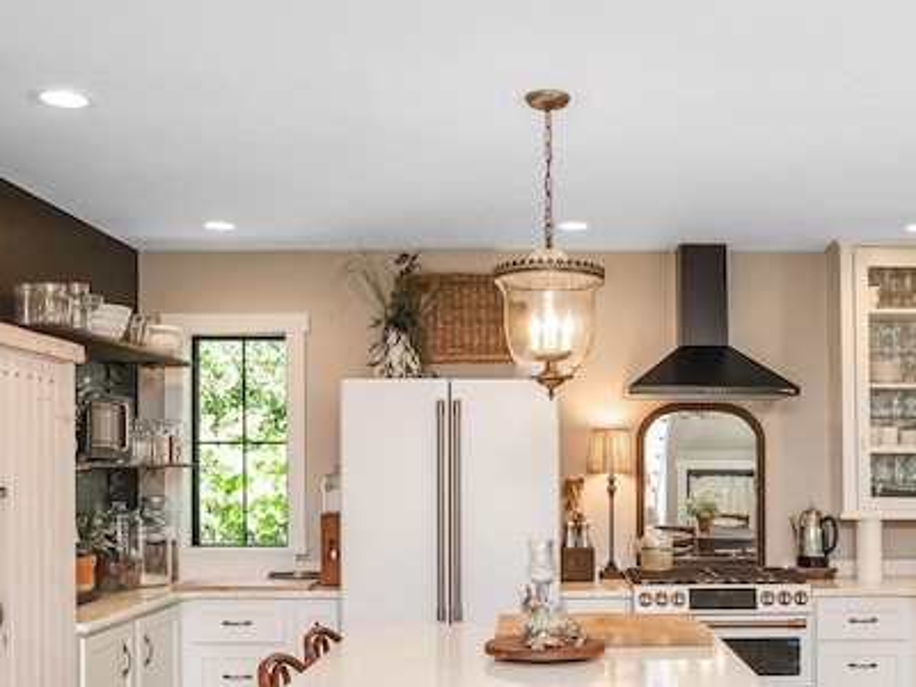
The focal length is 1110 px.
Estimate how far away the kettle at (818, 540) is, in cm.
538.7
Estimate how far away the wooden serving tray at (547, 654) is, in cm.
289.8
